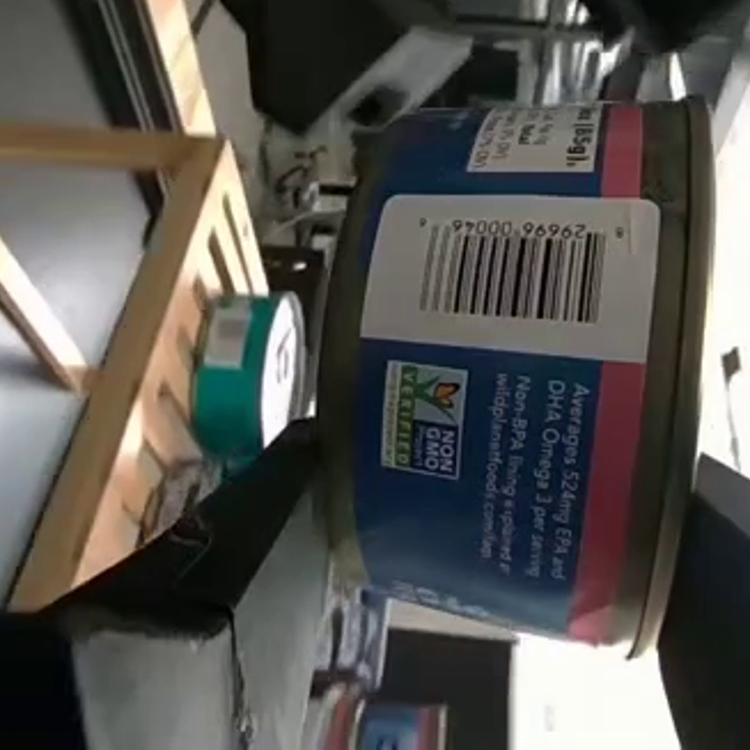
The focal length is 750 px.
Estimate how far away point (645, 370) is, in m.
0.082
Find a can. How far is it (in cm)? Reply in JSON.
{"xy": [514, 326], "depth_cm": 8.6}
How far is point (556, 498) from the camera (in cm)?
8.6
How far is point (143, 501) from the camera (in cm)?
28.6
